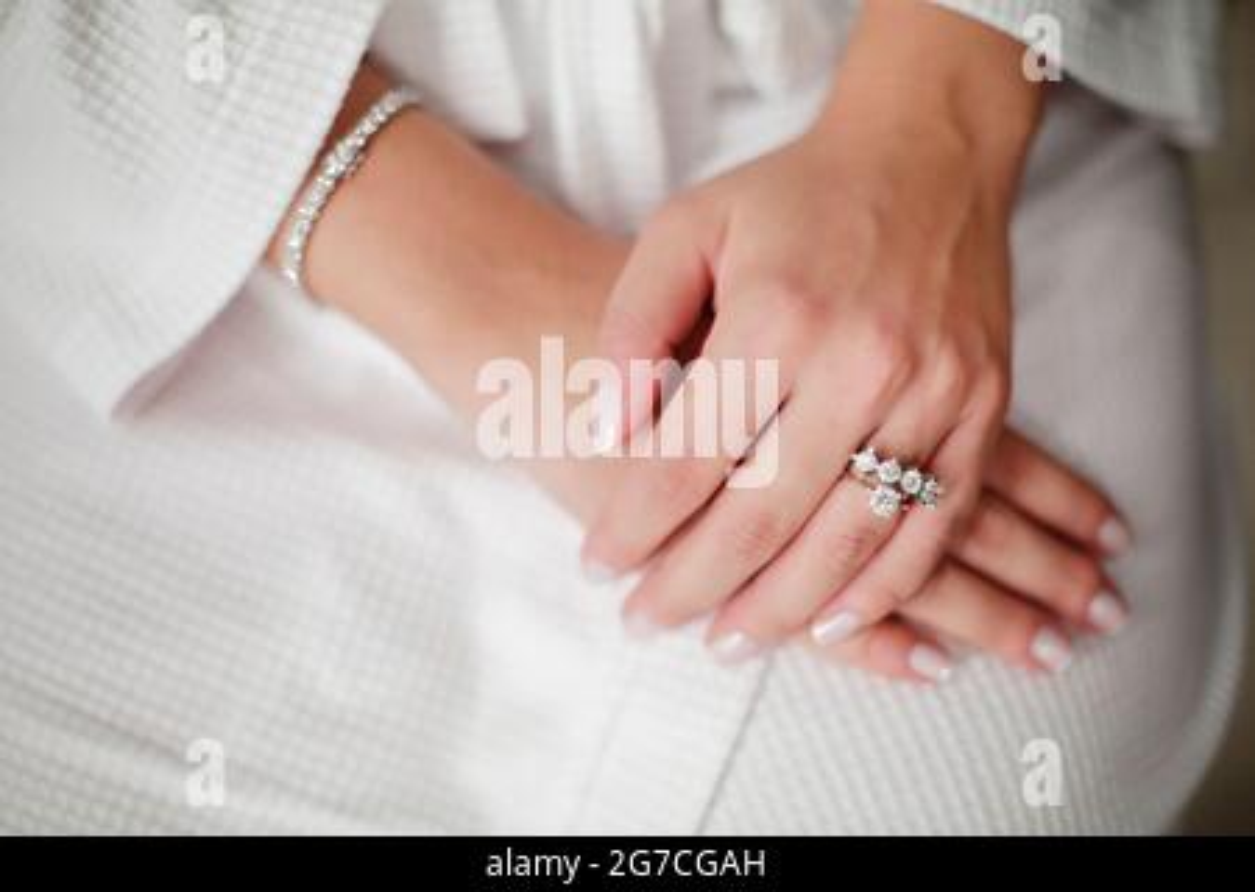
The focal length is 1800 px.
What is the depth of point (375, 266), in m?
0.46
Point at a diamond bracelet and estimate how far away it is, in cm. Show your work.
Position in the image: (336, 177)
Edge pixels: (280, 268), (397, 87)
Size in the image = √((397 - 280)² + (268 - 87)²) = 216 px
True size ≈ 5.5 cm
Depth = focal length × true size / size in the image = 1800 × 5.5 / 216 = 45.8 cm
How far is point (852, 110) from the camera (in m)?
0.46
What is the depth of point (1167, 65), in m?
0.49
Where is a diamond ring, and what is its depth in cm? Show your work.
Position in the image: (893, 483)
Edge pixels: (852, 466), (938, 500)
Size in the image = √((938 - 852)² + (500 - 466)²) = 92 px
True size ≈ 2.2 cm
Depth = focal length × true size / size in the image = 1800 × 2.2 / 92 = 43.0 cm
